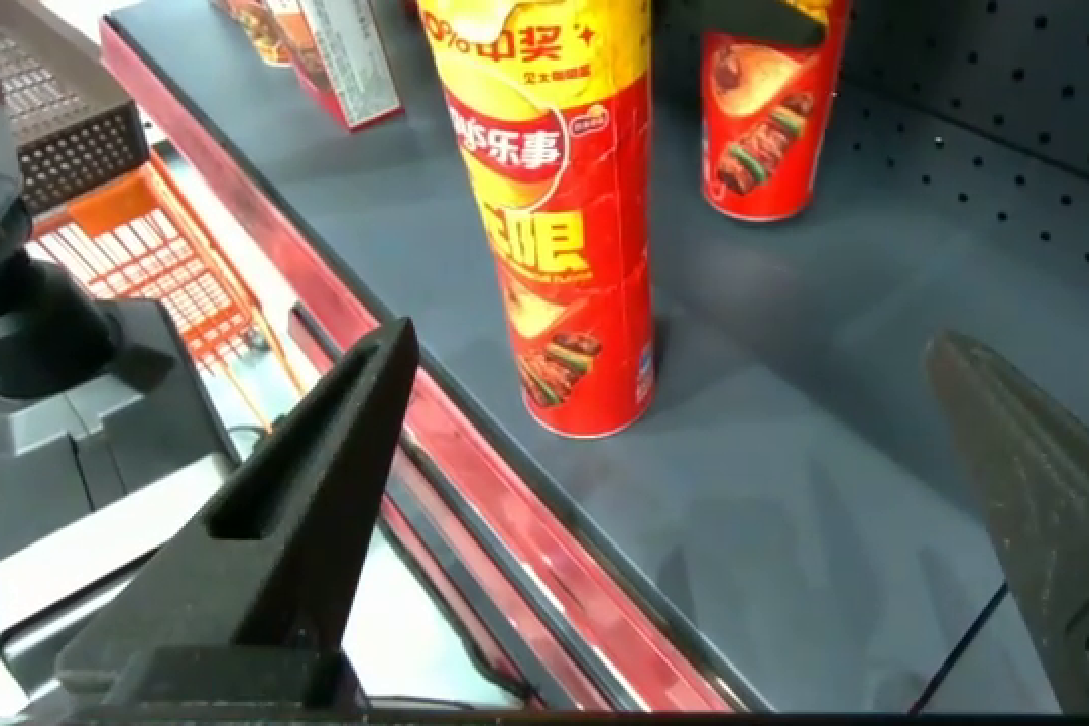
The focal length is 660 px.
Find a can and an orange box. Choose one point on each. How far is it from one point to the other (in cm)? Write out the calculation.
Can: at (767, 81), depth ≈ 32.3 cm
Orange box: at (329, 31), depth ≈ 43.2 cm
Difference across the image ≈ 27.7 cm
Depth difference = 43.2 - 32.3 = 10.9 cm
Distance = √(difference across the image² + depth difference²) = √(27.7² + 10.9²) = 29.8 cm
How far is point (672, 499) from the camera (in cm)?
29.6
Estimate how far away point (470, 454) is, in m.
0.329
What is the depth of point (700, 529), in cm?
28.7
